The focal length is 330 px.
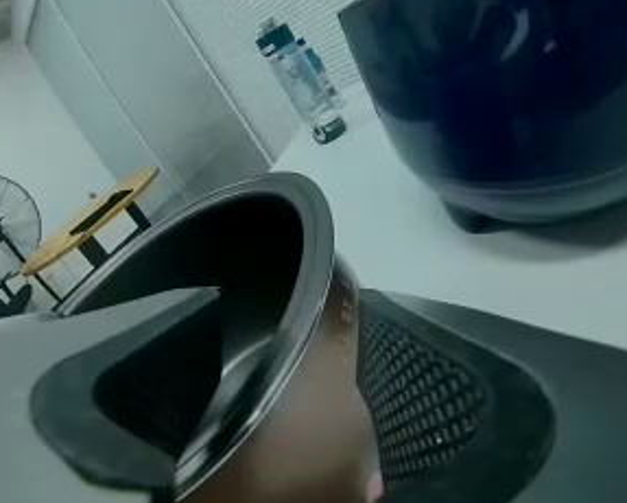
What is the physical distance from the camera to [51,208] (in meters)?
2.570

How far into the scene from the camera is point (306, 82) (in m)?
0.548

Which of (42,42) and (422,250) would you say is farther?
(42,42)

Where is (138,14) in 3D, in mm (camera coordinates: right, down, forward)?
(-948, -1196, 1300)

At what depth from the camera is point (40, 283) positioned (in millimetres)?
2207

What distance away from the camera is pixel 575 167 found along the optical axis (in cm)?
15.6

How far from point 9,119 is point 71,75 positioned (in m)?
0.848

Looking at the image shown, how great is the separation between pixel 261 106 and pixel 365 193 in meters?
1.248

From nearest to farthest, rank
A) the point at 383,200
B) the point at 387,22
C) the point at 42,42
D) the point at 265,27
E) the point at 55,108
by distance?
1. the point at 387,22
2. the point at 383,200
3. the point at 265,27
4. the point at 42,42
5. the point at 55,108

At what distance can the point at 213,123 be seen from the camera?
66.92 inches

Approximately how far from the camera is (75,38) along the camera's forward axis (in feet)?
5.490

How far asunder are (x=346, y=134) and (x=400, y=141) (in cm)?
38.5

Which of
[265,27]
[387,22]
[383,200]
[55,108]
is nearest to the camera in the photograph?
[387,22]

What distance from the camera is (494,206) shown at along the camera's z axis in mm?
210

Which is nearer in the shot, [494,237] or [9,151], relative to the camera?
[494,237]

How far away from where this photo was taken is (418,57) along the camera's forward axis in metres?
0.159

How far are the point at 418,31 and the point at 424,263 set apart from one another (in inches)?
7.63

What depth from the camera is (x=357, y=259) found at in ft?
1.121

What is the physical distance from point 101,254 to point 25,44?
245.0 cm

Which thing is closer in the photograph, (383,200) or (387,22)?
(387,22)

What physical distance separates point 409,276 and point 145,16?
1852 millimetres

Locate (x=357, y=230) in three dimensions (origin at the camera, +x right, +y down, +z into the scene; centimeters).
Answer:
(4.8, -2.2, 37.4)

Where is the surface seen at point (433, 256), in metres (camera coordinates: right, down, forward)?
(0.103, 0.008, 0.290)
